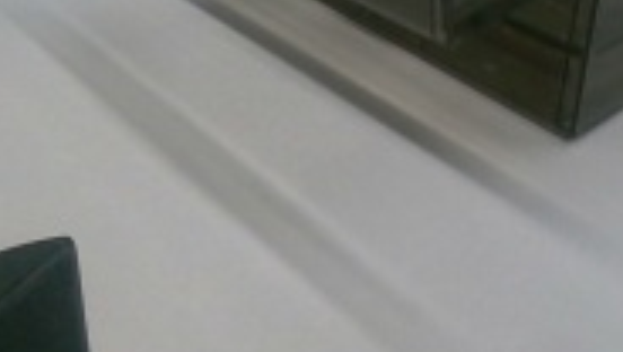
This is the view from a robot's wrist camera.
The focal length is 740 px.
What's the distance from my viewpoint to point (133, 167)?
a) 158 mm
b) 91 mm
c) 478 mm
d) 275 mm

d) 275 mm

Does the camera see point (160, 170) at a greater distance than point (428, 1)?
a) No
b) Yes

b) Yes

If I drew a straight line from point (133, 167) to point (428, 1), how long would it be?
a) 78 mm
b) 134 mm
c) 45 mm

b) 134 mm

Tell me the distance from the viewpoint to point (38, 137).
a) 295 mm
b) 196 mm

a) 295 mm

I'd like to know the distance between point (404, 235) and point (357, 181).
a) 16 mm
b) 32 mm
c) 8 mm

b) 32 mm

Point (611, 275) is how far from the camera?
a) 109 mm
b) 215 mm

b) 215 mm

